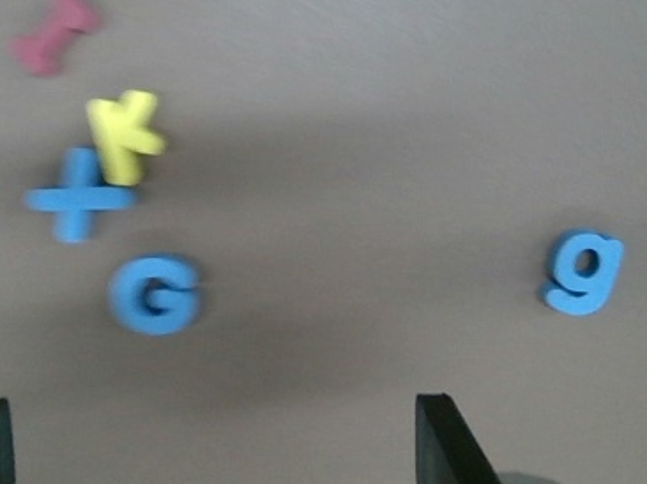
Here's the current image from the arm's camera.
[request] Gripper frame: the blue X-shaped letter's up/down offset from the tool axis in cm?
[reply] up 3.3 centimeters
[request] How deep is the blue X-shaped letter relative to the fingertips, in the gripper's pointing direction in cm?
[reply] 10.7 centimeters
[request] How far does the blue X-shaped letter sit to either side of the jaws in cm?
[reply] left 5.7 centimeters
